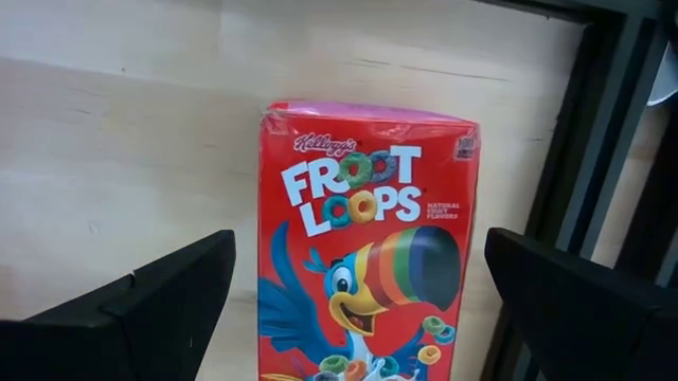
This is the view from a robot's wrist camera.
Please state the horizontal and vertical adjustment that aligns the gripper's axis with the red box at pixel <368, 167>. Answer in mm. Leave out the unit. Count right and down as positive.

(-1, -22)

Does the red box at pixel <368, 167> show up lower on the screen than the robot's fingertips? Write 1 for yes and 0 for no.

0

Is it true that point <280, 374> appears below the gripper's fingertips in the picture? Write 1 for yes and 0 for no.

1

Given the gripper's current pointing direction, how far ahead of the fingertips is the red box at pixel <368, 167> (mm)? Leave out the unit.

11

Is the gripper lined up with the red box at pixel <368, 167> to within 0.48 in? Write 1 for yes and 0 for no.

0

